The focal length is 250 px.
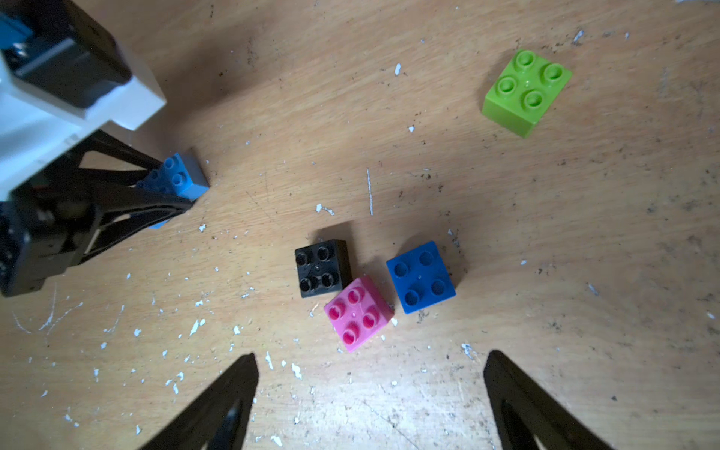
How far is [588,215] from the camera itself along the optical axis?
0.141 m

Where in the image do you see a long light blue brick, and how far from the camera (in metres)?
(183,177), 0.215 metres

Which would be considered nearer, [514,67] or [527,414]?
[527,414]

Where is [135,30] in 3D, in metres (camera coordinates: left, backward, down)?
(0.261, -0.288, -0.206)

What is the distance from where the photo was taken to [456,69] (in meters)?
0.173

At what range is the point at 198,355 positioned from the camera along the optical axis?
214mm

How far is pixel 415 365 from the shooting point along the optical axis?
16.1 cm

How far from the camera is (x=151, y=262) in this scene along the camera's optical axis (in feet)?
0.798

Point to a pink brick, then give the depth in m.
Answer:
(357, 314), 0.157 m

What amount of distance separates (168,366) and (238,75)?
9.93 inches

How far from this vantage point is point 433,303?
5.63 inches

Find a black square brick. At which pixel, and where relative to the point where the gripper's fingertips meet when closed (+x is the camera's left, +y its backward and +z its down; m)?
(322, 269), offset (0.027, -0.072, -0.022)

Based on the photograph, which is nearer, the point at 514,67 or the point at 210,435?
the point at 210,435

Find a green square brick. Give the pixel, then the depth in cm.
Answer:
(526, 91), 14.0 cm

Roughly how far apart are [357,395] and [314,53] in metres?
0.246

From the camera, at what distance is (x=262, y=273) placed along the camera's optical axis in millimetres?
203

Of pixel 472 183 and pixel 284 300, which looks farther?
pixel 284 300

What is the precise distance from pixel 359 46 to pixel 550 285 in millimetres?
203

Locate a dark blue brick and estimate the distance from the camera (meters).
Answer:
(420, 277), 0.147 meters

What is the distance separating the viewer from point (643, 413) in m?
0.126

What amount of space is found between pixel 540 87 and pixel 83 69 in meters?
0.226

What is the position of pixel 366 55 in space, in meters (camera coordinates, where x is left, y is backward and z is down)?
(-0.003, -0.195, -0.120)
